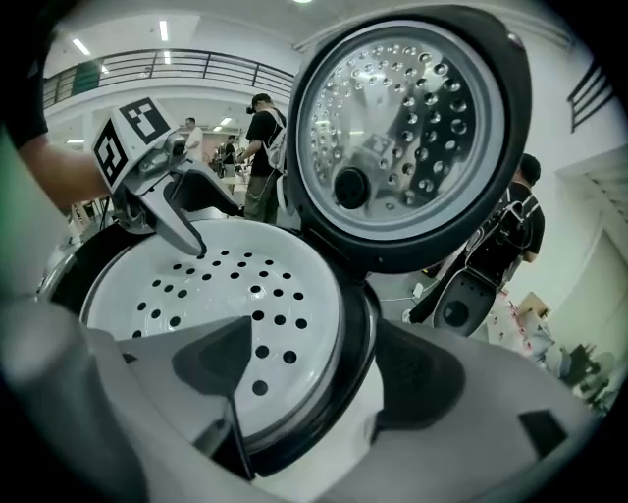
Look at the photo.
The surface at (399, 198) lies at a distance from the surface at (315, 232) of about 4.6 inches.
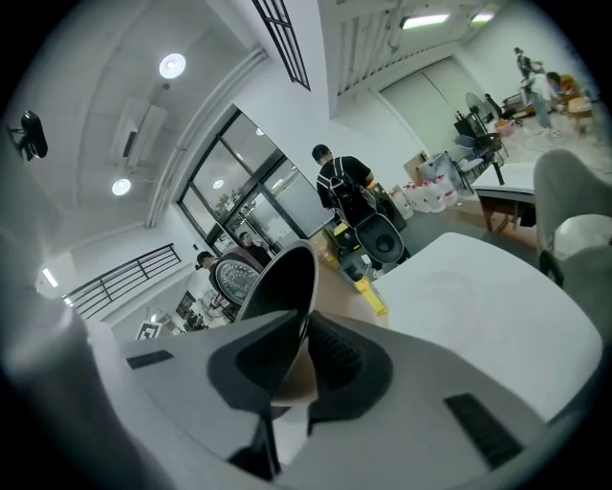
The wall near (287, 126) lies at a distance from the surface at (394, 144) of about 86.1 inches.
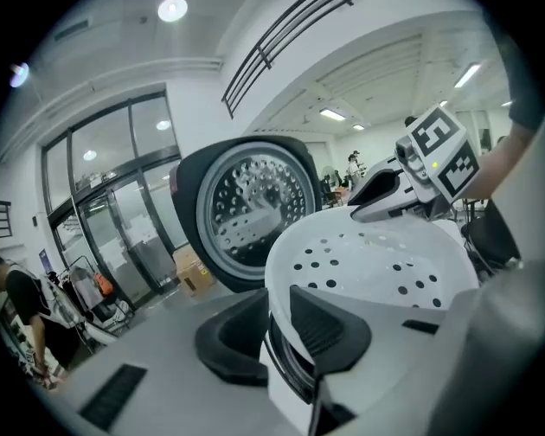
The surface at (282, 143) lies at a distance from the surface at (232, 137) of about 125.7 inches.
